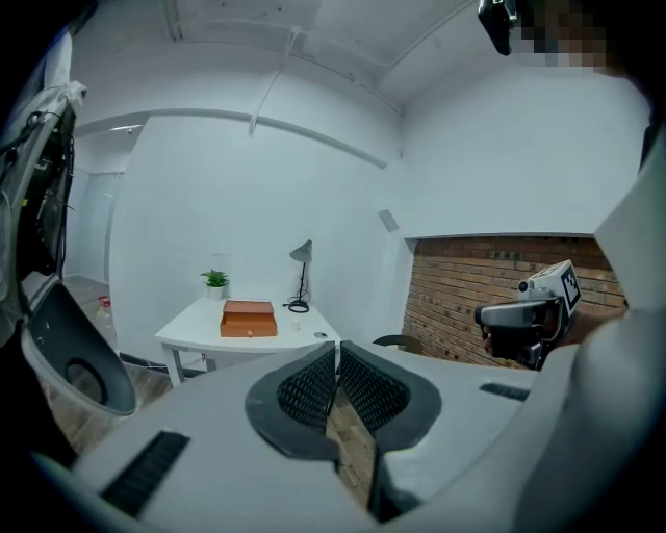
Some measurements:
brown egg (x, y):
no brown egg in this image
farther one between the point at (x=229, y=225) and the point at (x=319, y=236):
the point at (x=319, y=236)
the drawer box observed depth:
70cm
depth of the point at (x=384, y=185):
146cm
